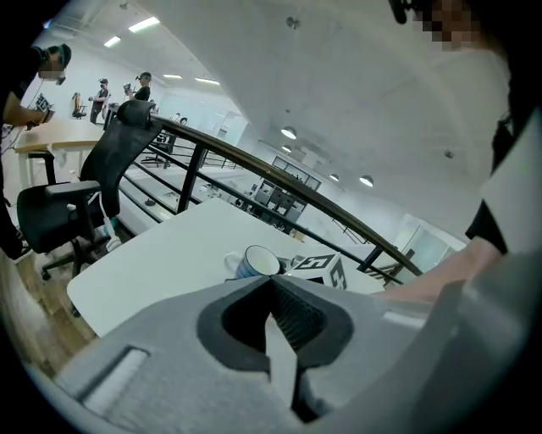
Estimate the distance from the camera to the cup at (255, 260). I need it in cm.
25.5 cm
Distance from the cup at (255, 260) to the spot at (179, 253)? I need it in cm.
17.8 cm
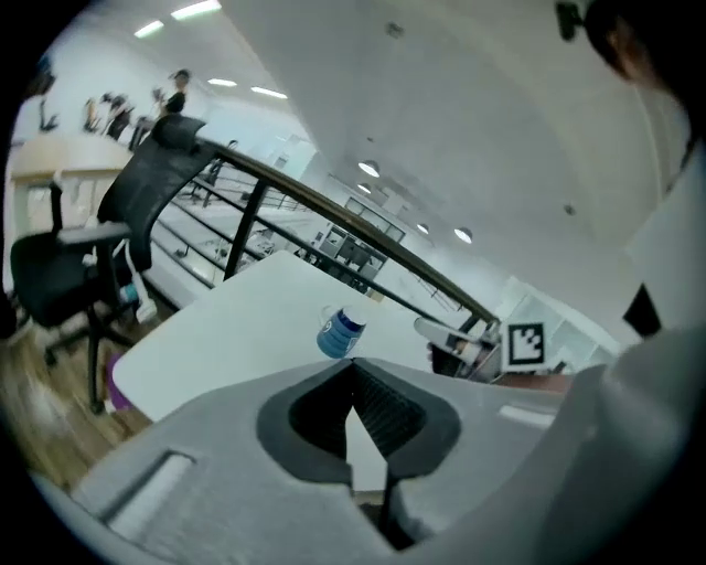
Estimate the distance from the camera to the spot at (409, 349). I need it in cm.
53.4 cm
Distance from the spot at (256, 343) to the cup at (340, 330)? I need it in cm.
15.0 cm
